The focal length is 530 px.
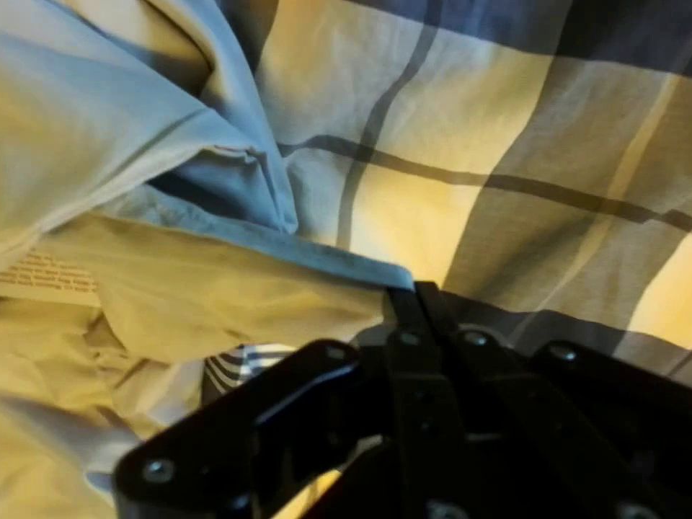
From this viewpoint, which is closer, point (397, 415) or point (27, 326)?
point (397, 415)

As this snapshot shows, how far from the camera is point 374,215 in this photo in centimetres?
32.2

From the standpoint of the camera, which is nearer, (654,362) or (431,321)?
(431,321)

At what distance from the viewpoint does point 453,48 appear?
0.895ft

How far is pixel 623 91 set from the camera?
299 millimetres

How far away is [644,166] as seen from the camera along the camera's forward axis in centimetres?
32.1

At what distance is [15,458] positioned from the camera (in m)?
0.34

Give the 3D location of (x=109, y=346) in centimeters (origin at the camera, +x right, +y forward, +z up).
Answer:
(-14.2, 30.9, -5.2)

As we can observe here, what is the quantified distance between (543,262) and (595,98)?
97 mm

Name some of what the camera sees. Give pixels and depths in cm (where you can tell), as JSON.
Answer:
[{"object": "pillowcase", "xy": [192, 288]}, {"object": "printed tag", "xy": [48, 274], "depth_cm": 27.2}]

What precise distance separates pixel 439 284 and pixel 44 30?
10.15 inches

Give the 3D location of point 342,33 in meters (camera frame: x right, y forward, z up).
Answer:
(-0.002, 0.250, 0.106)

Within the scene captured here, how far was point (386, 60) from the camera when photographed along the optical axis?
0.26 meters

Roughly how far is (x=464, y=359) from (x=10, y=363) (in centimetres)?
30.0

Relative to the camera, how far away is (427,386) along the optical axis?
101 millimetres

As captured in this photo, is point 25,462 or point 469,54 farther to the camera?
point 25,462

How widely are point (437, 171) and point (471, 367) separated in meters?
0.21

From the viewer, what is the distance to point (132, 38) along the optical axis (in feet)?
0.76
